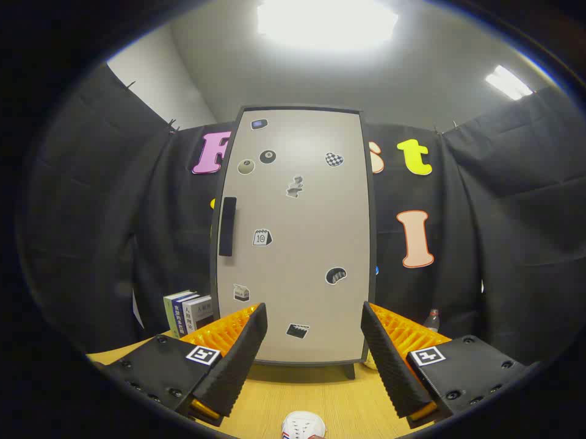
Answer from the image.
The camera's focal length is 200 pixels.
more distant of the spot at 328,96 / the shoe cabinet located at 296,238: The spot at 328,96
the dark vertical handle located at 227,226 vs the spot at 200,274 nearer: The dark vertical handle located at 227,226
the small bottle located at 431,319 → the shoe cabinet located at 296,238 length: 58.9 cm
